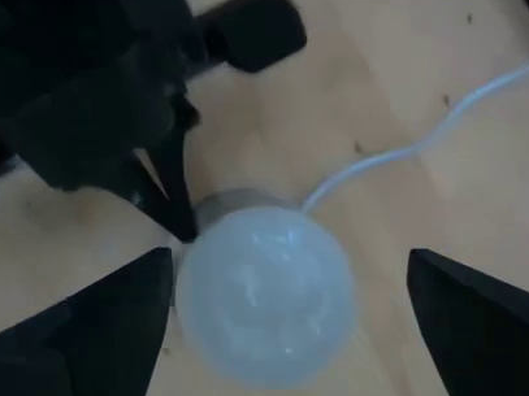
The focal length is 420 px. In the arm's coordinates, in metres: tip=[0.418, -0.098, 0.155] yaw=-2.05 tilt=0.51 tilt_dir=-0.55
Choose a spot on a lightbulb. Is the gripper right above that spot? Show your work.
Lightbulb: pixel (265, 308)
Where the gripper would land: (277, 257)
Offset right in the image ≈ -0.004 m
Offset up in the image ≈ -0.017 m
Image right, in the arm's axes = (cos(yaw), sin(yaw)) = (cos(-2.05), sin(-2.05)) = (-0.461, -0.887)
Image up, in the arm's axes = (-sin(yaw), cos(yaw)) = (0.887, -0.461)
Move = offset right · image right + offset up · image up = -0.004 · (-0.461, -0.887) + (-0.017) · (0.887, -0.461) = (-0.013, 0.011) m
Target = tip + move = (0.418, -0.098) + (-0.013, 0.011) = (0.405, -0.087) m
Length of the move = √((-0.013)² + 0.011²) = 0.017 m
Lined up (within 0.02 m)? 0.017 < 0.02, so yes
